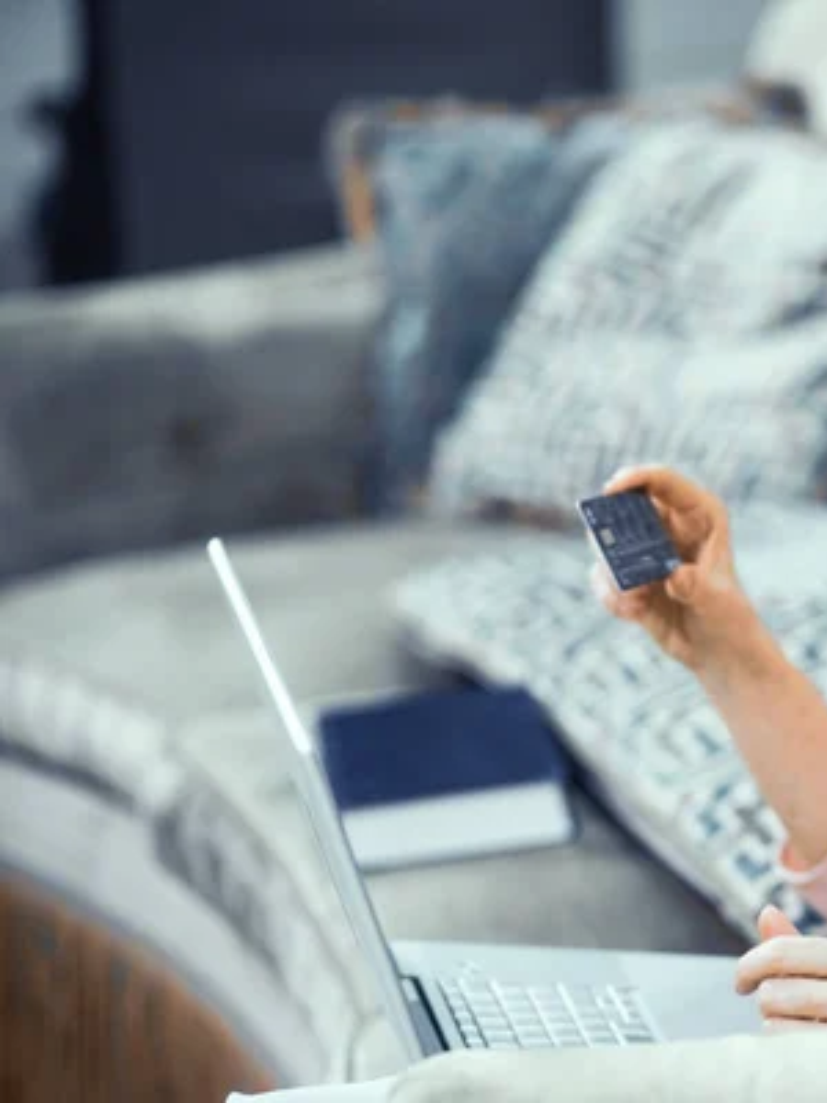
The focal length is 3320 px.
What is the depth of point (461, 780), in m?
2.226
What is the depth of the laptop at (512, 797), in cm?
176.8
